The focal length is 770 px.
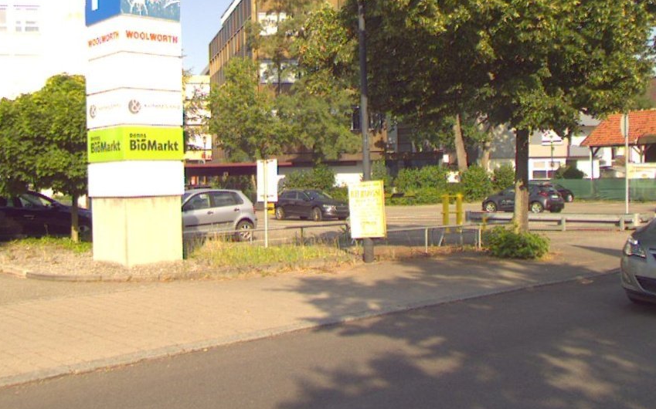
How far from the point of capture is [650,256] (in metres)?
8.57

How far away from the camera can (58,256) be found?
492 inches

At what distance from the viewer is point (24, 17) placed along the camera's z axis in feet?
175

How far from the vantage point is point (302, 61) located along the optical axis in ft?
43.2

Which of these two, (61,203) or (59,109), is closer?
(59,109)

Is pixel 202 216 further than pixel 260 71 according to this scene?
No

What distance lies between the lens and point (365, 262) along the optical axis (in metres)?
12.1

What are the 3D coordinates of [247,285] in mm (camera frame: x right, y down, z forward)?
(-1011, 970, 9496)

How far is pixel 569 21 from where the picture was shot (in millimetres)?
12554

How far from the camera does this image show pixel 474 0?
438 inches

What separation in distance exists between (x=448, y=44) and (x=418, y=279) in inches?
217

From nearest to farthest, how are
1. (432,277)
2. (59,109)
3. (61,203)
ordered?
(432,277), (59,109), (61,203)

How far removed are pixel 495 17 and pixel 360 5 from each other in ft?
6.85

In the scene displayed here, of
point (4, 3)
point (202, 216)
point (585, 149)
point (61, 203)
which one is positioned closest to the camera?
point (61, 203)

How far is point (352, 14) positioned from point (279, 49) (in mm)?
52471

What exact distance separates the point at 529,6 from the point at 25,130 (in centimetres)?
868

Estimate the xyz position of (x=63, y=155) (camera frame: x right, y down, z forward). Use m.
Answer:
(-4.80, -0.85, 13.42)

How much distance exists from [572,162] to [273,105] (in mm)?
33145

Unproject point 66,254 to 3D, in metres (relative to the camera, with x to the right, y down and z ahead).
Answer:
(-4.52, 0.83, 12.80)

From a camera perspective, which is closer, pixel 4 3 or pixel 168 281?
pixel 168 281

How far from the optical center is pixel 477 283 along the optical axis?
400 inches

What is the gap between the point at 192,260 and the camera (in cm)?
1114

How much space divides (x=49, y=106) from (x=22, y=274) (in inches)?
156
